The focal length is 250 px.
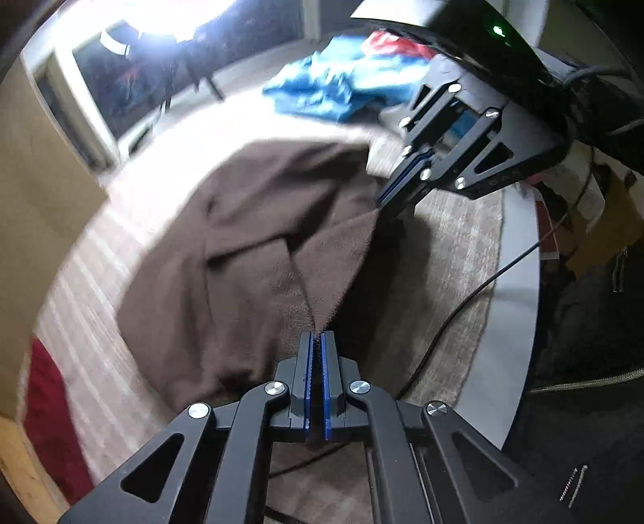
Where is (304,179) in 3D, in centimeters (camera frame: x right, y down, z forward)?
(-1.3, -7.8, 20.2)

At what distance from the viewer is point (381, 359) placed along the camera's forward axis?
182mm

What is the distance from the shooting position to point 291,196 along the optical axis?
194 millimetres

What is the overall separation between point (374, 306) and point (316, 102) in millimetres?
306

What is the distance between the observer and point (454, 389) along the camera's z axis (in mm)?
169

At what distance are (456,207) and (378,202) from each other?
0.387 feet

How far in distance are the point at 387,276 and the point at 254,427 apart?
0.17 m

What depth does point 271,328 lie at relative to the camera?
0.480 ft

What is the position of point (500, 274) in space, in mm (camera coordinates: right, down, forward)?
(177, 4, 198)

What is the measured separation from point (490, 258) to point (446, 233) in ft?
0.18

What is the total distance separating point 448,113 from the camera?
0.408 feet

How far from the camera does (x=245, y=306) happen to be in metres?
0.15

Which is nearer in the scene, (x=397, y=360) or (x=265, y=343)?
(x=265, y=343)

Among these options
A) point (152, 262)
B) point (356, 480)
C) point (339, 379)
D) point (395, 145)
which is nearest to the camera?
point (339, 379)

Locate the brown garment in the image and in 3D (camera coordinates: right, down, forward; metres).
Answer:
(257, 250), at (-0.043, -0.015, 0.169)

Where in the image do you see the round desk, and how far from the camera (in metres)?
(519, 322), 0.185 metres

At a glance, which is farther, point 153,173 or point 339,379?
point 153,173

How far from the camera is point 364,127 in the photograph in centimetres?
29.9

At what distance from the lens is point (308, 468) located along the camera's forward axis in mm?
142
